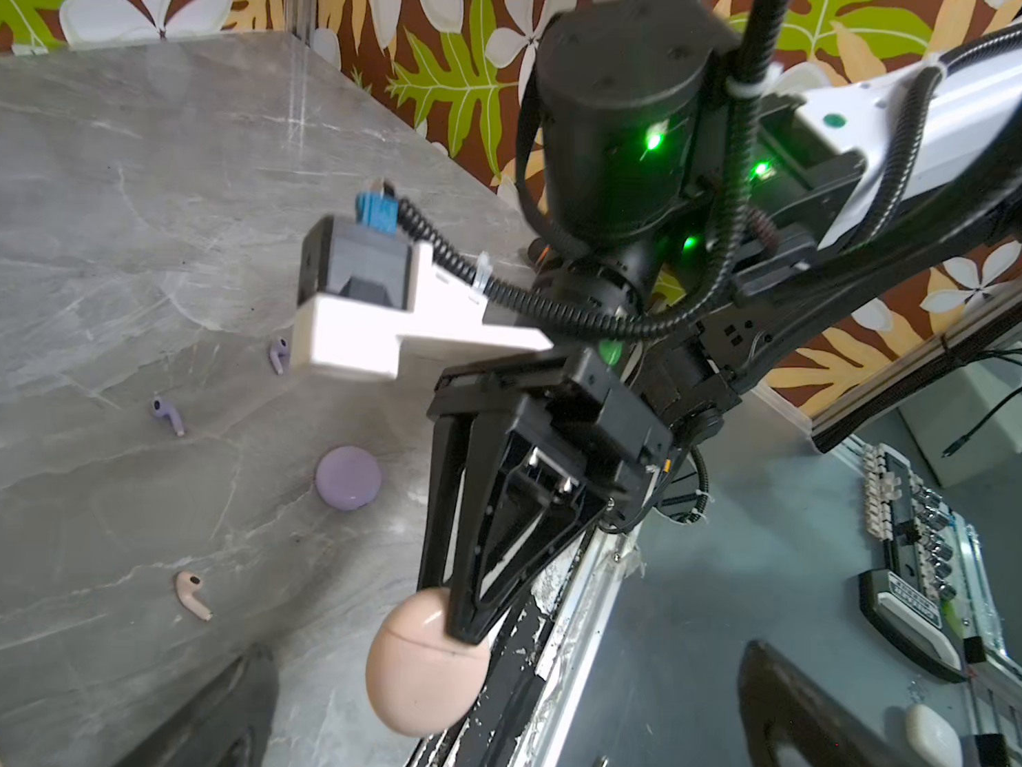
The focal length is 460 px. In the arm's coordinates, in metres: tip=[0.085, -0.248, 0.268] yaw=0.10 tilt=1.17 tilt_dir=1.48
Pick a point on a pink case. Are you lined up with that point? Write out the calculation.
Pink case: at (421, 674)
Where the gripper would land if it went straight down: (395, 727)
Offset right in the image ~ 0.005 m
Offset up in the image ~ 0.015 m
Image right, in the arm's axes = (cos(yaw), sin(yaw)) = (cos(0.10), sin(0.10)) = (0.995, 0.100)
Image up, in the arm's axes = (-sin(yaw), cos(yaw)) = (-0.100, 0.995)
Move = offset right * image right + offset up * image up = 0.005 * (0.995, 0.100) + 0.015 * (-0.100, 0.995) = (0.003, 0.015) m
Goal = tip + move = (0.085, -0.248) + (0.003, 0.015) = (0.088, -0.233) m
Distance to move = sqrt(0.003**2 + 0.015**2) = 0.015 m
Lined up (within 0.02 m)? 0.015 < 0.02, so yes
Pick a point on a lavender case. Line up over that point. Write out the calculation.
Lavender case: at (349, 478)
Where the gripper would land if it went straight down: (395, 727)
Offset right in the image ~ -0.028 m
Offset up in the image ~ 0.167 m
Image right, in the arm's axes = (cos(yaw), sin(yaw)) = (cos(0.10), sin(0.10)) = (0.995, 0.100)
Image up, in the arm's axes = (-sin(yaw), cos(yaw)) = (-0.100, 0.995)
Move = offset right * image right + offset up * image up = -0.028 * (0.995, 0.100) + 0.167 * (-0.100, 0.995) = (-0.045, 0.163) m
Goal = tip + move = (0.085, -0.248) + (-0.045, 0.163) = (0.040, -0.085) m
Distance to move = sqrt((-0.045)**2 + 0.163**2) = 0.169 m
Lined up before the move (within 0.02 m)? 0.169 >= 0.02, so no
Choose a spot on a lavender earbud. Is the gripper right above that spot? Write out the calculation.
Lavender earbud: at (170, 413)
Where the gripper would land if it went straight down: (395, 727)
Offset right in the image ~ -0.163 m
Offset up in the image ~ 0.197 m
Image right, in the arm's axes = (cos(yaw), sin(yaw)) = (cos(0.10), sin(0.10)) = (0.995, 0.100)
Image up, in the arm's axes = (-sin(yaw), cos(yaw)) = (-0.100, 0.995)
Move = offset right * image right + offset up * image up = -0.163 * (0.995, 0.100) + 0.197 * (-0.100, 0.995) = (-0.182, 0.180) m
Goal = tip + move = (0.085, -0.248) + (-0.182, 0.180) = (-0.097, -0.068) m
Distance to move = sqrt((-0.182)**2 + 0.180**2) = 0.256 m
Lined up (within 0.02 m)? 0.256 >= 0.02, so no
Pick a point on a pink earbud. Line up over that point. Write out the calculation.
Pink earbud: at (187, 597)
Where the gripper would land if it went straight down: (395, 727)
Offset right in the image ~ -0.108 m
Offset up in the image ~ 0.077 m
Image right, in the arm's axes = (cos(yaw), sin(yaw)) = (cos(0.10), sin(0.10)) = (0.995, 0.100)
Image up, in the arm's axes = (-sin(yaw), cos(yaw)) = (-0.100, 0.995)
Move = offset right * image right + offset up * image up = -0.108 * (0.995, 0.100) + 0.077 * (-0.100, 0.995) = (-0.115, 0.066) m
Goal = tip + move = (0.085, -0.248) + (-0.115, 0.066) = (-0.030, -0.182) m
Distance to move = sqrt((-0.115)**2 + 0.066**2) = 0.133 m
Lined up before the move (within 0.02 m)? 0.133 >= 0.02, so no
